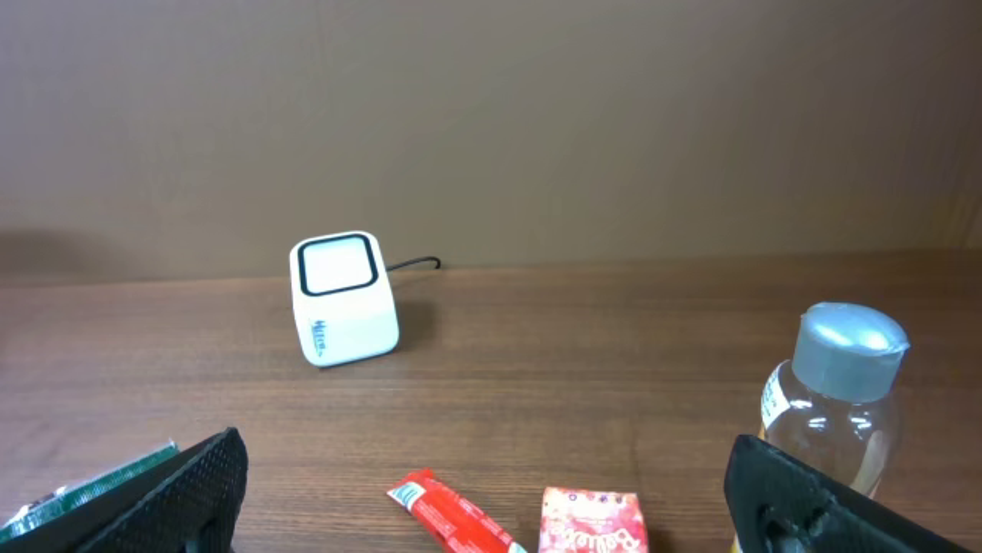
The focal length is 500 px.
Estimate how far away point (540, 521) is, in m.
0.30
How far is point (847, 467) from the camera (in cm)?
18.4
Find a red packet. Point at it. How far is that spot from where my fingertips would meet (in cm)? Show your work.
Where the fingertips would meet: pixel (485, 458), depth ≈ 9.5 cm
Red packet: pixel (591, 519), depth ≈ 26.6 cm
Forward = object depth - fingertip depth = 26.6 - 9.5 = 17.1 cm
Right of the fingertips ≈ 5.7 cm
Down from the fingertips ≈ 9.7 cm
Total distance = sqrt(forward^2 + right^2 + down^2) = sqrt(17.1^2 + 5.7^2 + 9.7^2) = 20.5 cm
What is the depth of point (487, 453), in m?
0.35
